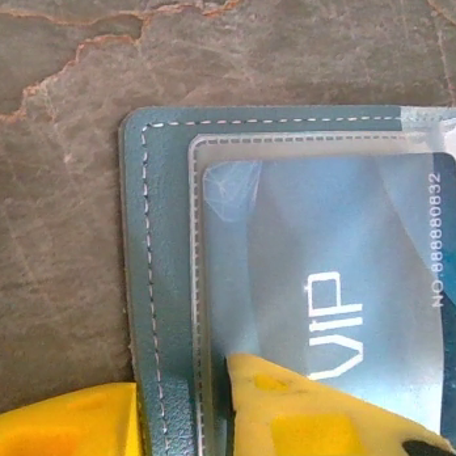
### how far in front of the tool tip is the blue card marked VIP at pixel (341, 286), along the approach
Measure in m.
around 0.014 meters

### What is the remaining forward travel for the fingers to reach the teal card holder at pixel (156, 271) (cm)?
around 0.6 centimeters

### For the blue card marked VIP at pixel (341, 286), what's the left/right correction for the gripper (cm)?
3.1 centimeters to the right

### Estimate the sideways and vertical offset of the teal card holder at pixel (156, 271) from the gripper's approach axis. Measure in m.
0.005 meters to the left, 0.021 meters up

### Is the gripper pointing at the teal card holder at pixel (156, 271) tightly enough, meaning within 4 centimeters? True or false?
true

